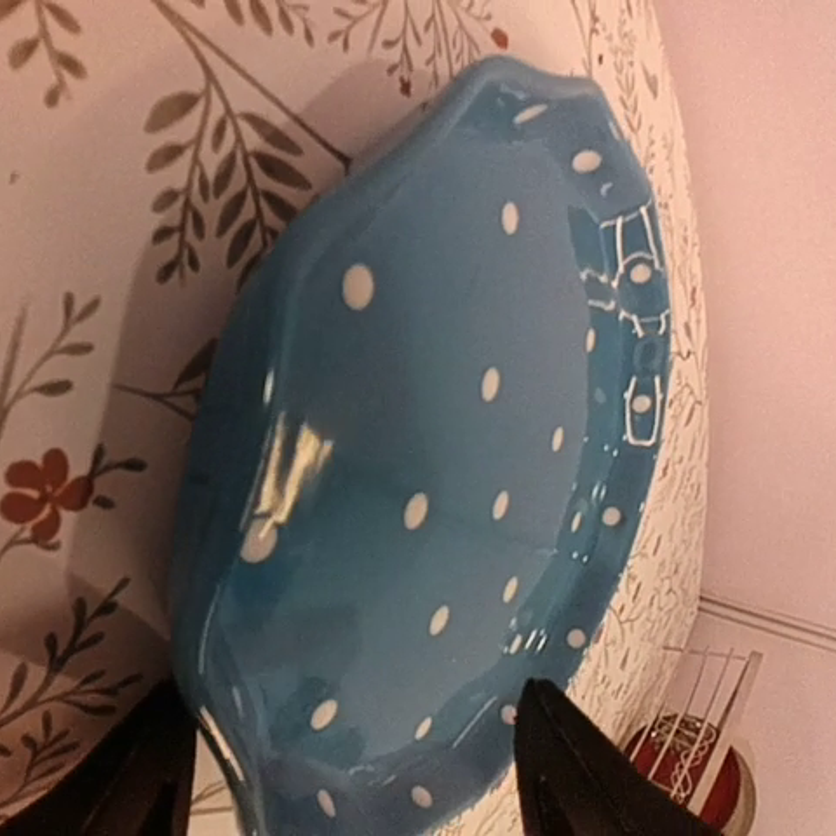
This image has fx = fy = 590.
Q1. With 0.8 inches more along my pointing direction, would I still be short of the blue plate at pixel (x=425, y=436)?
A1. Yes

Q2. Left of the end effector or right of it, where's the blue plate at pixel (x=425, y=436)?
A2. It's right for the blue plate at pixel (x=425, y=436).

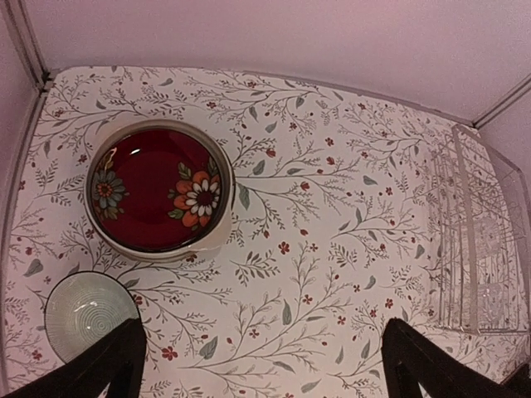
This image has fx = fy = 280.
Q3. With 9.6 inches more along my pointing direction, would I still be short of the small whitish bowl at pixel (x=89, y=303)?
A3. No

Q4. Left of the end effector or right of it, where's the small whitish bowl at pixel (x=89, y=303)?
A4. It's left for the small whitish bowl at pixel (x=89, y=303).

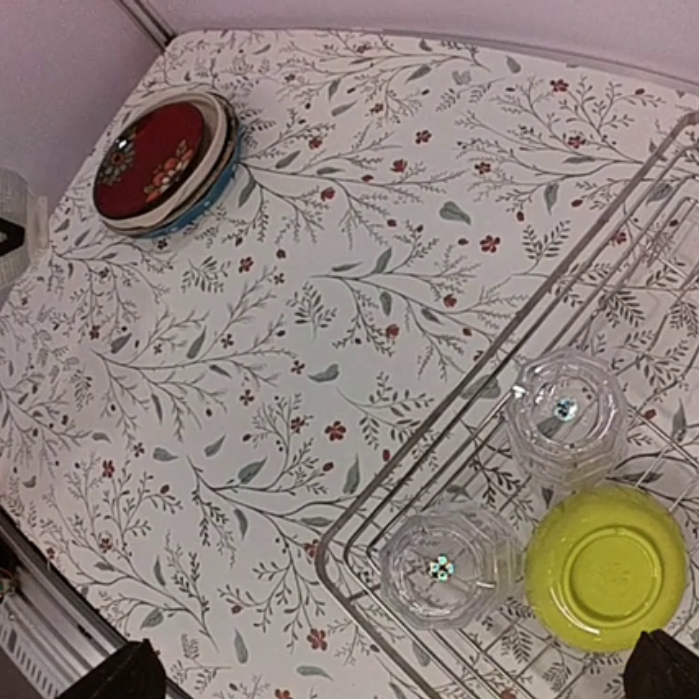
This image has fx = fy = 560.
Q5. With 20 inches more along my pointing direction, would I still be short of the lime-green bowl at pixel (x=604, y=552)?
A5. No

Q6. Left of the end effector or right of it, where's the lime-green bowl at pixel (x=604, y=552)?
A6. It's right for the lime-green bowl at pixel (x=604, y=552).

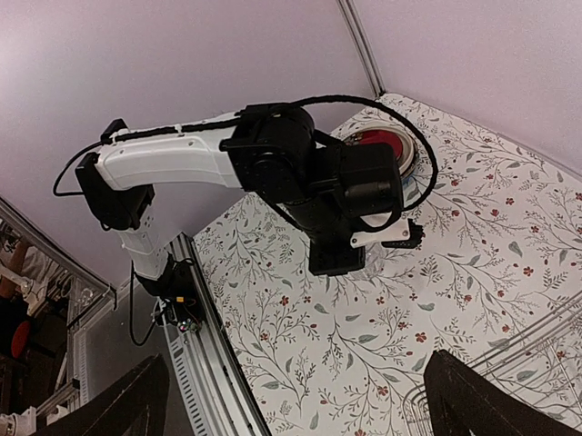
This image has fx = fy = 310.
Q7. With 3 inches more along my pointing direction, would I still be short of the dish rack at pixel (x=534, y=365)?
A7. Yes

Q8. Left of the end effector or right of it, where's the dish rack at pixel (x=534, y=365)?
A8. It's right for the dish rack at pixel (x=534, y=365).

